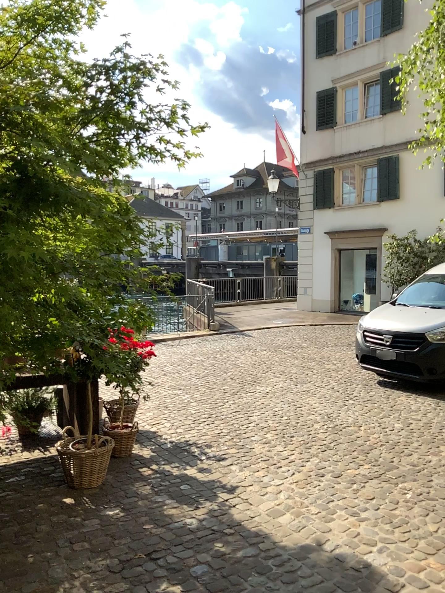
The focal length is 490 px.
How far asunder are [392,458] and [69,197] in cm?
337

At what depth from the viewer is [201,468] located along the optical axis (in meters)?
4.03

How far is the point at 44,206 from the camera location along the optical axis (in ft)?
6.53

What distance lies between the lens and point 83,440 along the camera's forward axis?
3977 millimetres

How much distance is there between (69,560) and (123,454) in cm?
164

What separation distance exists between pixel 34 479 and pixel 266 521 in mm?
1846

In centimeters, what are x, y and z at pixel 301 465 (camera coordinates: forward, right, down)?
(396, 63, 138)

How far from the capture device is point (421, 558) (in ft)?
8.58

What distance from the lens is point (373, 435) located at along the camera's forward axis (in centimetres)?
458

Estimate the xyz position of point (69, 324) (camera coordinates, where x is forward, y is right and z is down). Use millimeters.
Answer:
(2572, -804, 154)

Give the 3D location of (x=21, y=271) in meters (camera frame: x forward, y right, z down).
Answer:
(2.20, -0.91, -0.11)

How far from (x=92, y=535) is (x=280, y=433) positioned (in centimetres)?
234

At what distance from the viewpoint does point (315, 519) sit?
3.07 m

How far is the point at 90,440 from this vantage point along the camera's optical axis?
3.92m

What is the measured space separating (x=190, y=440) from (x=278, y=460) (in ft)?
3.34

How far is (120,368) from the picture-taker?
9.18ft

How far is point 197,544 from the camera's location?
2.79 metres
